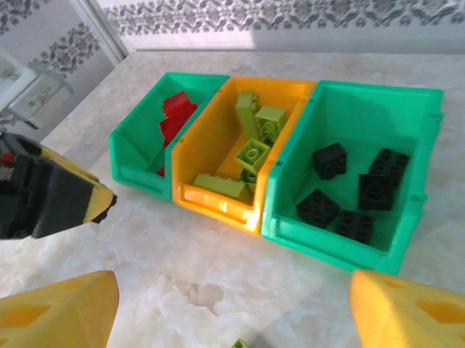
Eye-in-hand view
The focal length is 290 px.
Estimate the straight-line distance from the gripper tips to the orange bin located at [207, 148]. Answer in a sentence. The orange bin sits 0.282m from the gripper's fingertips.
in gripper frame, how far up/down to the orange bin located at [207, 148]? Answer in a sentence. You'd move 0.054m down.
